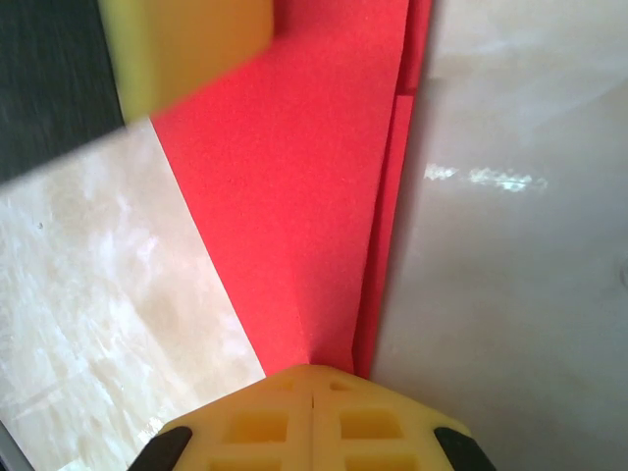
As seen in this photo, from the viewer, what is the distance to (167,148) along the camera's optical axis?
114mm

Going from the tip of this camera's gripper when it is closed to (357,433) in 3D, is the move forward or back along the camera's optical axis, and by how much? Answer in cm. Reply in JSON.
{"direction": "back", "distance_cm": 2.2}

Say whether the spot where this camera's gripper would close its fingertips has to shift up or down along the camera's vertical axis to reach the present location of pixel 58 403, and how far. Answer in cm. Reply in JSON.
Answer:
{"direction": "down", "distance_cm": 5.4}

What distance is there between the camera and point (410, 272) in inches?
2.95

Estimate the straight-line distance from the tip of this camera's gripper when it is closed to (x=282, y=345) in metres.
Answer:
0.013

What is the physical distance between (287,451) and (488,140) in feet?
0.192

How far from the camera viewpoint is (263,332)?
10.1cm

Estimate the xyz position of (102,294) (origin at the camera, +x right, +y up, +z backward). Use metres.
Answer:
(-0.087, -0.023, -0.157)

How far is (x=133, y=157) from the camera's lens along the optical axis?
0.129 m

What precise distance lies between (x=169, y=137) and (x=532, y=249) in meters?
0.097

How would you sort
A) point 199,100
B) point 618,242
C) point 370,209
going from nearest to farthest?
point 618,242 < point 370,209 < point 199,100

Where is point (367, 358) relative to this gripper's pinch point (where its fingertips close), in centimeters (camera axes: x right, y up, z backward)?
(1.1, 1.0, 1.1)

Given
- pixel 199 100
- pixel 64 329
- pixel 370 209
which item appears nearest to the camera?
pixel 370 209

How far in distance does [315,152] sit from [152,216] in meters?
0.071

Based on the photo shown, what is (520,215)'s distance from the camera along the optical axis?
62 mm

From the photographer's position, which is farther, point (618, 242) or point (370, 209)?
point (370, 209)

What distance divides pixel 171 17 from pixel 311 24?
0.101ft

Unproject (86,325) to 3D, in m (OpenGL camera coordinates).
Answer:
(-0.101, -0.038, -0.170)

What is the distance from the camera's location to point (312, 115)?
8.0cm

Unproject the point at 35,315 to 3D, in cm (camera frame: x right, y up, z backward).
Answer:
(-15.2, -4.1, -20.8)

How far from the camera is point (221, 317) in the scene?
0.112 m

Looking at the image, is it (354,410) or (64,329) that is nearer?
(354,410)

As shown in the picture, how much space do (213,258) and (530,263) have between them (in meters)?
0.079

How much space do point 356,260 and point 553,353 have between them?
0.124ft

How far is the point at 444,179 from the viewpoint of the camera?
6.9cm

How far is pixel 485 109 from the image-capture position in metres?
0.063
